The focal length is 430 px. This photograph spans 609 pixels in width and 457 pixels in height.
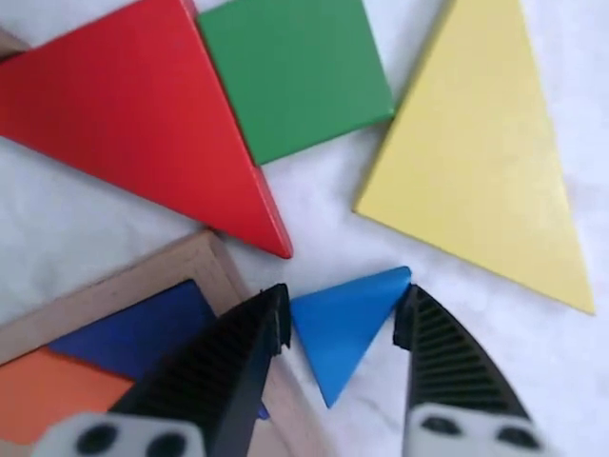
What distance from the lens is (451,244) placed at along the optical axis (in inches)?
3.89

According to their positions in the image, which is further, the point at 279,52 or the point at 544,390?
the point at 544,390

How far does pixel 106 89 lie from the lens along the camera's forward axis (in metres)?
0.089

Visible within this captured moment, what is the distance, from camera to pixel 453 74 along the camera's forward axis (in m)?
0.087

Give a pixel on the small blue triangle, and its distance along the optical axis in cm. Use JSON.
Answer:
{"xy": [338, 333], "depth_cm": 10.6}

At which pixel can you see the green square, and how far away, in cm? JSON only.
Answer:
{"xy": [290, 77], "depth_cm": 8.8}

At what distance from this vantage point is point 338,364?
0.109m

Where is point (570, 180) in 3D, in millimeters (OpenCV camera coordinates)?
(59, -11, 100)

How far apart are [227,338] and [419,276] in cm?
5.1

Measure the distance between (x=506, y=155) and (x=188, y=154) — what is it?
68mm

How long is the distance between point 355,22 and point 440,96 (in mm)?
23

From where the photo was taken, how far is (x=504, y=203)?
9.5 centimetres

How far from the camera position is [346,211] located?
0.343ft

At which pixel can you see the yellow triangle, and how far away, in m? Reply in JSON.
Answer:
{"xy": [485, 162], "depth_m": 0.092}

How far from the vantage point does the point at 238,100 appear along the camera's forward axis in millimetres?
89

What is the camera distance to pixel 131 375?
121 mm

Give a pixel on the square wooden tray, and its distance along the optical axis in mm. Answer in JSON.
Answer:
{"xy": [195, 251], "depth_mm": 103}

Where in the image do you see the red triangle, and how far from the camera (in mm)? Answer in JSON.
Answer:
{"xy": [144, 125], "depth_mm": 91}

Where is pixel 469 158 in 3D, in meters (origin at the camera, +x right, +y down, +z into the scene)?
(0.033, -0.015, 0.092)

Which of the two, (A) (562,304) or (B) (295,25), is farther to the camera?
(A) (562,304)

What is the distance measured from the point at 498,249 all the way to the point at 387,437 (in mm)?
72
